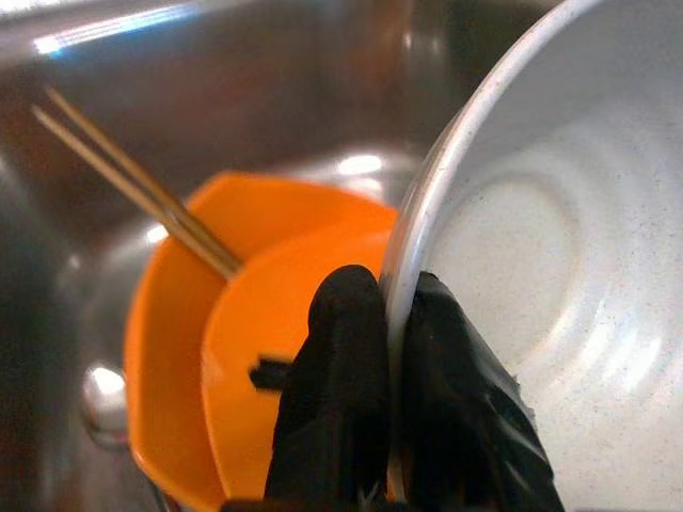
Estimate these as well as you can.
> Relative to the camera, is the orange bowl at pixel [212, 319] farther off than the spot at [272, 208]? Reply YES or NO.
NO
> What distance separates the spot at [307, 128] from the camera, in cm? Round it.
34 cm
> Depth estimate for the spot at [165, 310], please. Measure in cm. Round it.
22 cm
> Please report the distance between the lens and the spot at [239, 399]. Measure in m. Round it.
0.21 m
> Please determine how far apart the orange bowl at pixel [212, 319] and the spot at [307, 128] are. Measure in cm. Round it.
18 cm
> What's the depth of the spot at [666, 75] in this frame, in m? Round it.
0.12 m
